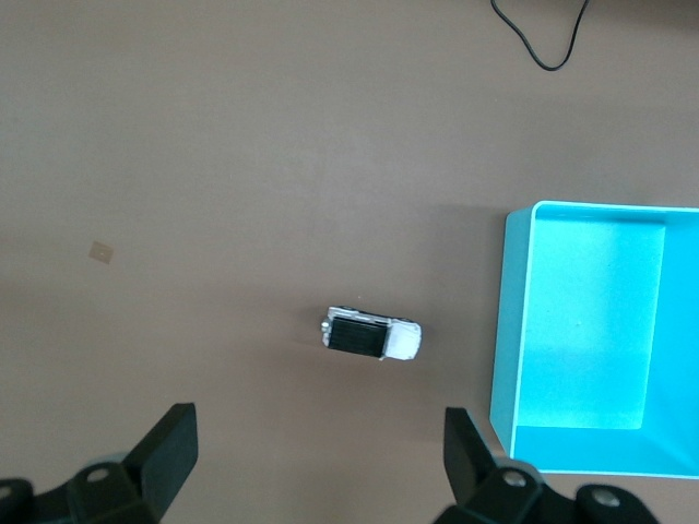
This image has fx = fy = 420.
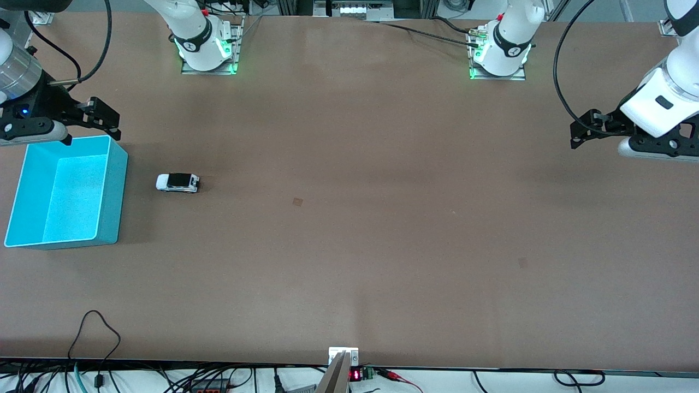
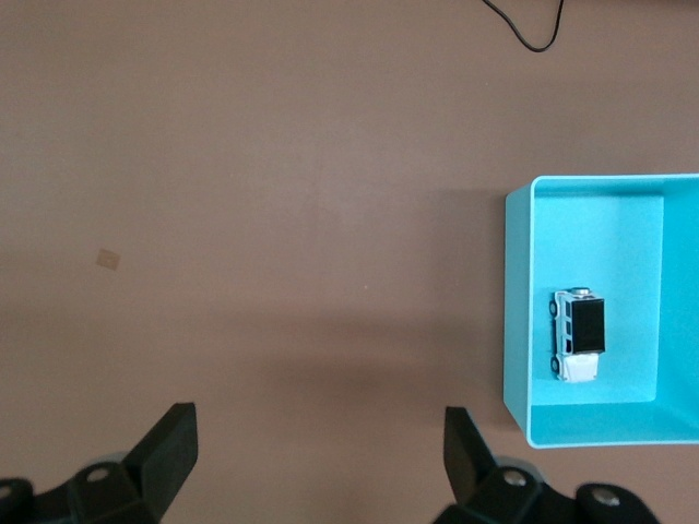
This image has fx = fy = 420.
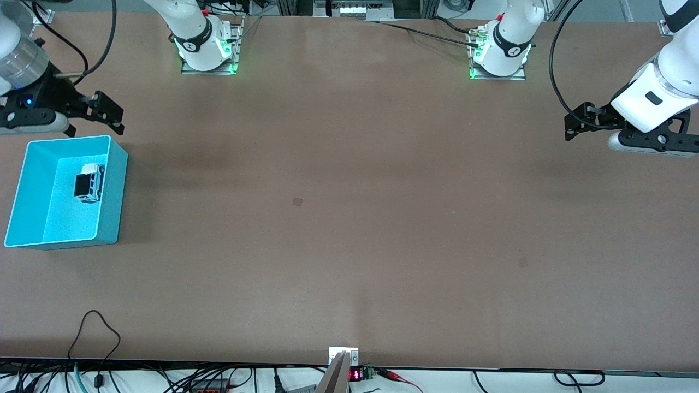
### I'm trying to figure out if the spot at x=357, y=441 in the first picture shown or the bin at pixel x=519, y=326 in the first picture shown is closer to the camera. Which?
bin at pixel x=519, y=326 in the first picture shown

